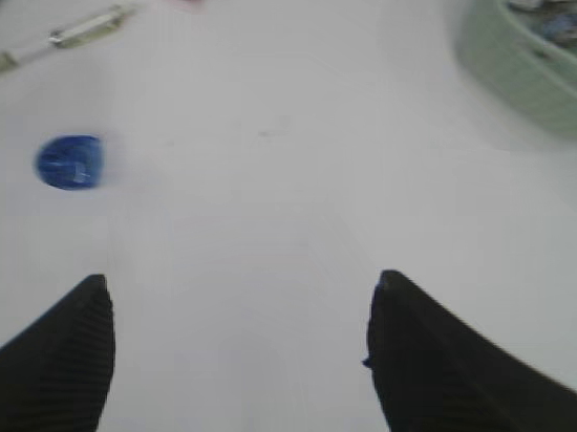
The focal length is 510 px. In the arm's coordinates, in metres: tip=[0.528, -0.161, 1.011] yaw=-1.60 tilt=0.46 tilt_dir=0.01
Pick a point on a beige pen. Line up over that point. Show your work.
Beige pen: pixel (75, 36)
Going straight down, the gripper lands at: (240, 228)
Gap right in the picture ≈ -0.118 m
Gap up in the picture ≈ 0.140 m
Picture right, in the arm's axes = (cos(yaw), sin(yaw)) = (cos(-1.60), sin(-1.60)) = (-0.029, -1.000)
Picture up, in the arm's axes = (-sin(yaw), cos(yaw)) = (1.000, -0.029)
Move = gap right × picture right + gap up × picture up = -0.118 × (-0.029, -1.000) + 0.140 × (1.000, -0.029) = (0.143, 0.114) m
Goal = tip + move = (0.528, -0.161) + (0.143, 0.114) = (0.671, -0.047) m
Distance to move = √(0.143² + 0.114²) = 0.183 m
Lined up before the move (within 0.02 m)? 0.183 ≥ 0.02, so no
